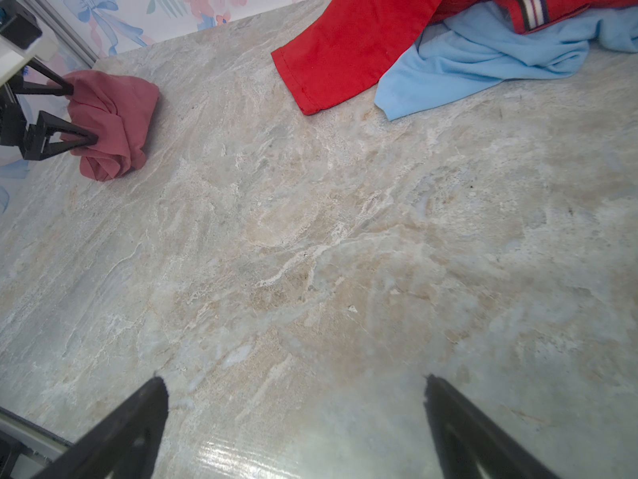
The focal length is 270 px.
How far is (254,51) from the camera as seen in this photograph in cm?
48.1

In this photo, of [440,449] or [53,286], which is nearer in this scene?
[440,449]

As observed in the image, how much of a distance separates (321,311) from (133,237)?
30.7 centimetres

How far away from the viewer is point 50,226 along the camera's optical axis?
17.66 inches

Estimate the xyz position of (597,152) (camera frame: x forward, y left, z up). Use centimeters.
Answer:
(26.5, -25.5, 7.5)

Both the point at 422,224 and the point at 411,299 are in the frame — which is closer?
the point at 411,299

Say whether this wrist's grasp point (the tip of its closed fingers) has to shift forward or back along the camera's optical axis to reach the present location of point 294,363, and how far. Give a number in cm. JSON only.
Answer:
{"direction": "forward", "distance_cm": 16.4}

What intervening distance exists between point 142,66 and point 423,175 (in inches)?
26.16

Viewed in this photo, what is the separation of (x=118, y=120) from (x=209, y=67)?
0.195m

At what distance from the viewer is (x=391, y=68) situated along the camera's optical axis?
0.351 metres

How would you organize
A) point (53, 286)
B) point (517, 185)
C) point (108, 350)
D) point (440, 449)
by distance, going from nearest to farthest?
1. point (440, 449)
2. point (517, 185)
3. point (108, 350)
4. point (53, 286)

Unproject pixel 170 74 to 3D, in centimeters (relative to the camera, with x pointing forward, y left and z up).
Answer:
(53.4, 31.0, 32.0)

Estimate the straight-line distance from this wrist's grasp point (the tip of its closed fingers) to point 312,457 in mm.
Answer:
179

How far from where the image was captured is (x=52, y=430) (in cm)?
29.5

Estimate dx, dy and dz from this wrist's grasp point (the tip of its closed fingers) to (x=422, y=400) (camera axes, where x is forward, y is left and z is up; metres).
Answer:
(0.130, -0.090, -0.072)

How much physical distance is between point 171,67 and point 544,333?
28.09 inches

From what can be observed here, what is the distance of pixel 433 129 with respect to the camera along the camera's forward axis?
0.320m

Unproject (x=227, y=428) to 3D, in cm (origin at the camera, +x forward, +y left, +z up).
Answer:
(25.0, 8.7, -16.8)

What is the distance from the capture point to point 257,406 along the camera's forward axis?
25.1 centimetres

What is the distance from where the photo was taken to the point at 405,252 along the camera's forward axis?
0.273 m

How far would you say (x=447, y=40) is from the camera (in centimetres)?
33.8

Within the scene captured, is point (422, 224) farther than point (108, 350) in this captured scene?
No

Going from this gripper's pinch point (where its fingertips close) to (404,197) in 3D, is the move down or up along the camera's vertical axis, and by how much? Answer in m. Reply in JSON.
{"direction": "up", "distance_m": 0.092}

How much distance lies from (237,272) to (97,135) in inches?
12.53

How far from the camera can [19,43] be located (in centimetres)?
27.8

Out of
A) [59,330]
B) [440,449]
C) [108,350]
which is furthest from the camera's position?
[59,330]

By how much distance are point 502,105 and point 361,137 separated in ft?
0.504
